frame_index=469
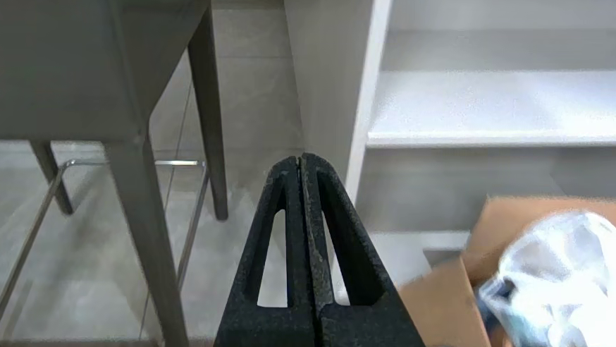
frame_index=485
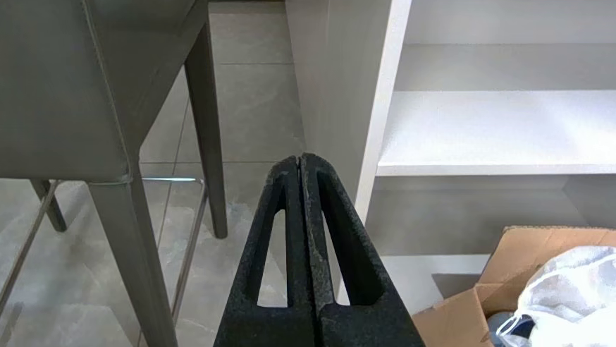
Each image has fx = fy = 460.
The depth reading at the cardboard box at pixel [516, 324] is 0.62 m.
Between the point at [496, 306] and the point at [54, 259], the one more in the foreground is the point at [496, 306].
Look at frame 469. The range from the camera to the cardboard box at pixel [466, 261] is 0.76 m.
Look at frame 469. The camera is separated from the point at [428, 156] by 1.08 m.
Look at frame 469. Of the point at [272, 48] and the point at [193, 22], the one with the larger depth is the point at [272, 48].
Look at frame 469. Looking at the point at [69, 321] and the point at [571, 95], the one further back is the point at [69, 321].
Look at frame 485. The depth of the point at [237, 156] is 1.27 m.
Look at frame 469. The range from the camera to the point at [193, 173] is 1.21 m.
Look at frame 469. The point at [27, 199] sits 1.08 m from the camera.
